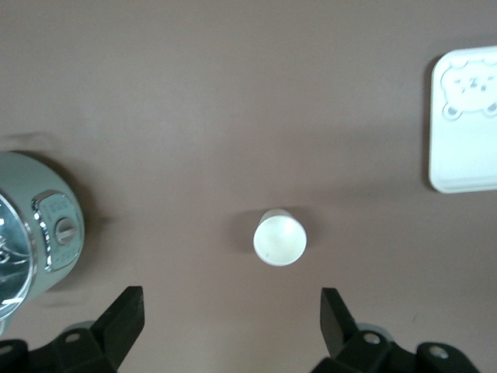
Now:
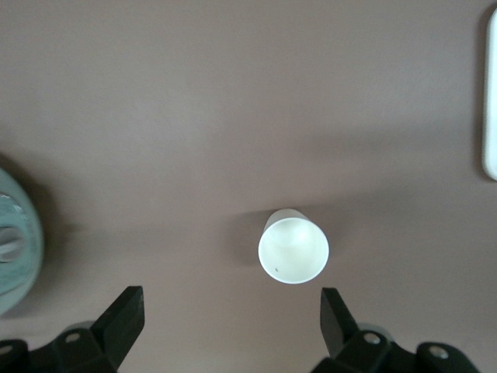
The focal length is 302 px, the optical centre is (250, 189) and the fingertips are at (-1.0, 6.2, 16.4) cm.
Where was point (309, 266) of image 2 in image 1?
[292, 253]
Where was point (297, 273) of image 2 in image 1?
[282, 258]
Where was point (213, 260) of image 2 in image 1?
[218, 248]
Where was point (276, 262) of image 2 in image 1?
[267, 249]
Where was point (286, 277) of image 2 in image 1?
[274, 261]
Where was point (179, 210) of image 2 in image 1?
[192, 206]
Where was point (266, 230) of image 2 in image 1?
[260, 224]
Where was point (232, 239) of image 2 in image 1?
[233, 231]
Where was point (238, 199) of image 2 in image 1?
[238, 199]
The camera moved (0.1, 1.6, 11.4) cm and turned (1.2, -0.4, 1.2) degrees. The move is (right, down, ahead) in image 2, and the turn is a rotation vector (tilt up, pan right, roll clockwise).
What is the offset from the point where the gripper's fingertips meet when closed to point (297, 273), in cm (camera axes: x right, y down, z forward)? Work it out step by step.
Same point in image 1: (282, 258)
Lens distortion: small
Corrected for the turn = (282, 258) rotated by (-1.2, 0.4, -1.2) degrees = (286, 264)
Parallax in x = 286 - 297 = -11 px
Pixels from centre = 286 - 250 = 36 px
Depth = (focal length * move right - pixels from centre * move ahead) / parallax = (302 * 0.1 - 36 * 11.4) / (-11) = (30.2 - 410.4) / (-11) = -380.2 / (-11) = 34.6 cm
Right of the camera = (x - centre x) * depth / focal length = (297 - 250) * 34.6 / 302 = 5.4 cm
Down from the camera = (y - centre y) * depth / focal length = (273 - 189) * 34.6 / 302 = 9.6 cm
Offset = (right, down, depth) - fingertips = (5.4, 9.6, 34.6) - (-1.0, 6.2, 16.4) = (6.4, 3.4, 18.2) cm
Between the fingers? no
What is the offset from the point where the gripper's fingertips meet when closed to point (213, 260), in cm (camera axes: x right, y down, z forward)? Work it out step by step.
Same point in image 1: (218, 248)
Lens distortion: small
Corrected for the turn = (218, 248) rotated by (-1.2, 0.4, -1.2) degrees = (221, 255)
Parallax in x = 221 - 213 = 8 px, too small to triangulate
Estimated depth ~ 42.8 cm
Right of the camera = (x - centre x) * depth / focal length = (213 - 250) * 42.8 / 302 = -5.2 cm
Down from the camera = (y - centre y) * depth / focal length = (260 - 189) * 42.8 / 302 = 10.1 cm
Offset = (right, down, depth) - fingertips = (-5.2, 10.1, 42.8) - (-1.0, 6.2, 16.4) = (-4.2, 3.9, 26.4) cm
Between the fingers? no
